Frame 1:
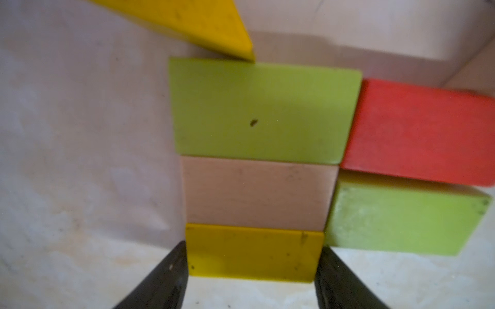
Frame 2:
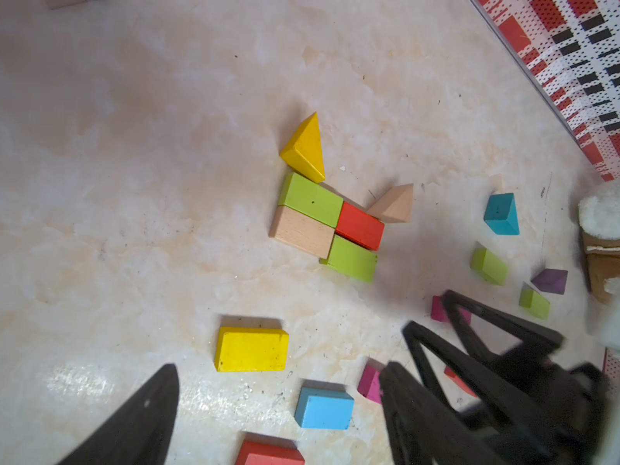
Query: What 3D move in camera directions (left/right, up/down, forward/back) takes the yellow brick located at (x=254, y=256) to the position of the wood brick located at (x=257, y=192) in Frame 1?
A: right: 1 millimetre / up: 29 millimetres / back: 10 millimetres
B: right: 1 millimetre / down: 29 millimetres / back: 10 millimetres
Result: A: right: 1 millimetre / up: 29 millimetres / back: 10 millimetres
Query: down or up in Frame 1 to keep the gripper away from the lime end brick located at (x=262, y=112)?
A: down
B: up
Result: A: down
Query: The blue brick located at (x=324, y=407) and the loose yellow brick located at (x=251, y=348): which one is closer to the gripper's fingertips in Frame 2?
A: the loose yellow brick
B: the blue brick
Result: A: the loose yellow brick
